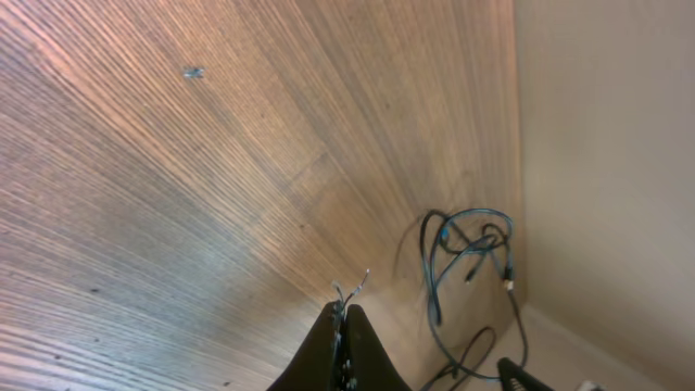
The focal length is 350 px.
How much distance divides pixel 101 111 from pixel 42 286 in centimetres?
10.9

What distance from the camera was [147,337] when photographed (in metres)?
0.260

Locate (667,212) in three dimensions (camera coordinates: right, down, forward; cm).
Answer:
(42.4, 2.1, 46.3)

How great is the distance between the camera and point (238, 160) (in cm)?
25.1

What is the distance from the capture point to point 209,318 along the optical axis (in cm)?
29.1

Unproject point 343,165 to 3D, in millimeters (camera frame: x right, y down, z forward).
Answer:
(-4, -28, 322)

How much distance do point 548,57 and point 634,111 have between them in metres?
0.112

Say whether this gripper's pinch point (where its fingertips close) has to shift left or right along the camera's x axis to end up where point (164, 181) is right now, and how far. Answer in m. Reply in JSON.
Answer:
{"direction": "left", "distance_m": 0.117}

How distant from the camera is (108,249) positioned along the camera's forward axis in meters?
0.218

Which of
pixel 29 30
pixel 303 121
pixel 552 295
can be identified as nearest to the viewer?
pixel 29 30

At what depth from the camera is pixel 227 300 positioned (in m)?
0.296

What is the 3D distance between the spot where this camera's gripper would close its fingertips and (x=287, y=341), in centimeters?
30.7

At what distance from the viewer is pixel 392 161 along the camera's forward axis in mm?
364

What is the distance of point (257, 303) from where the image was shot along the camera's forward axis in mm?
320

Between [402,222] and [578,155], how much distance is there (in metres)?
0.289

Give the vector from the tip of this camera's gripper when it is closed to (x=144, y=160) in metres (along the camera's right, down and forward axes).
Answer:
(-0.122, -0.056, 0.116)

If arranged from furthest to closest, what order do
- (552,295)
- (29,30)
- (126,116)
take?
(552,295) → (126,116) → (29,30)

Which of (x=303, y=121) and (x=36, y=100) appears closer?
(x=36, y=100)

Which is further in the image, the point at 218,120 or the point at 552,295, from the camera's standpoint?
the point at 552,295

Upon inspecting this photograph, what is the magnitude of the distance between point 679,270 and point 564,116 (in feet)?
1.015

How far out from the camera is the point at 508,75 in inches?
17.51

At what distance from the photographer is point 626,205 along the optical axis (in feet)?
1.654

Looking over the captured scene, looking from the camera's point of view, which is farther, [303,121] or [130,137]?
[303,121]

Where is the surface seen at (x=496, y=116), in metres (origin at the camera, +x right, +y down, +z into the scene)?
(0.198, -0.107, 0.467)

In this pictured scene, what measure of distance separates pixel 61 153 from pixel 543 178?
2.041 feet

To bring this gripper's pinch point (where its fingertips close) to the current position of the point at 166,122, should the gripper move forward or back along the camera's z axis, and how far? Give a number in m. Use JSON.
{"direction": "forward", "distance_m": 0.116}

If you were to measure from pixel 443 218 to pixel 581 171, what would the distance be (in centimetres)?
22.5
